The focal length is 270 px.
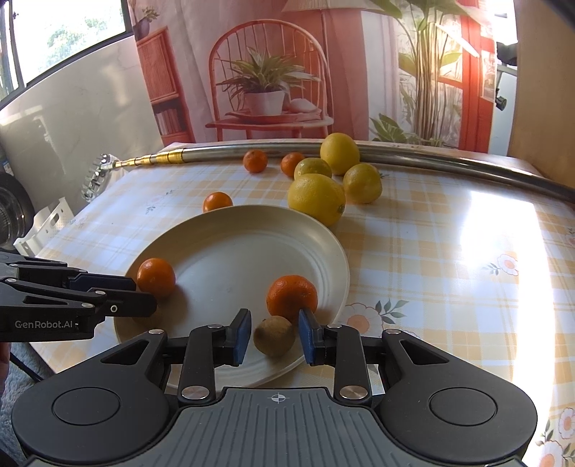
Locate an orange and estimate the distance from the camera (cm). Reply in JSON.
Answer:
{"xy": [291, 293], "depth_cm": 18.0}

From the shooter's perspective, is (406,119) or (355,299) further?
(406,119)

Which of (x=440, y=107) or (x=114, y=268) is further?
(x=440, y=107)

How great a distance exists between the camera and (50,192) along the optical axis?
1.044m

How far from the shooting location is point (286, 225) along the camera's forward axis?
263 millimetres

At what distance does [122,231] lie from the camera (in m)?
0.338

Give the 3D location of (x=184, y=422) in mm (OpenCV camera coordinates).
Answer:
(-20, 36, 47)

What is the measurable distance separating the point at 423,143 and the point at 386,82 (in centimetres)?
20.5

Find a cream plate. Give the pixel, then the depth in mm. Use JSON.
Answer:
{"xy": [230, 251], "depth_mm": 264}

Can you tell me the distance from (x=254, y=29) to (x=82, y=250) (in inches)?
29.60

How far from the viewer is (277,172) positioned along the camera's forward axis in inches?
15.64

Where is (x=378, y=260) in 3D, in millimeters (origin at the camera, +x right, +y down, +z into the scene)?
(93, 8, 235)

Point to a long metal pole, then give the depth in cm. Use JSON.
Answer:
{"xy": [431, 158], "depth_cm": 33.5}

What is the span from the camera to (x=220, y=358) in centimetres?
9.3

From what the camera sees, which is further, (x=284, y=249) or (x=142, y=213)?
(x=142, y=213)

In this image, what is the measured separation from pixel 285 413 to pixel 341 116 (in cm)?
82.8

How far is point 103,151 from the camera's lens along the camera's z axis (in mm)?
1099

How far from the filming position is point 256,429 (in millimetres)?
47

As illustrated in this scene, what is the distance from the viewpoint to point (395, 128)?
675 mm

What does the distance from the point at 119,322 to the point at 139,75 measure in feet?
4.245
